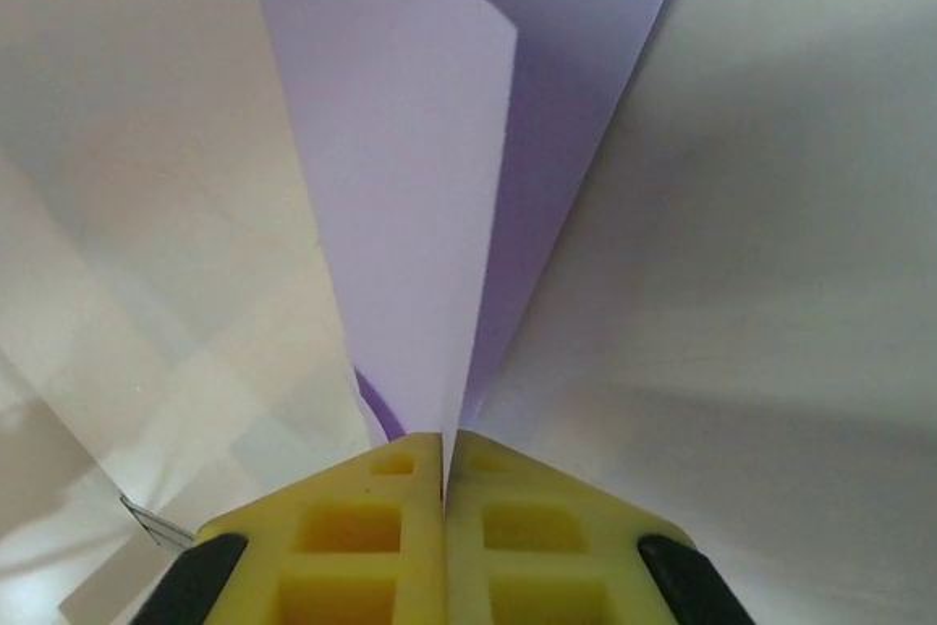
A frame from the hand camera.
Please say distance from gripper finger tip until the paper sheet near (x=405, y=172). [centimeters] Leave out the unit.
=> 5.4
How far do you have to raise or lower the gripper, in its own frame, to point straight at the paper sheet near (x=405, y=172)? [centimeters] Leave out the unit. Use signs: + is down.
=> -2.8
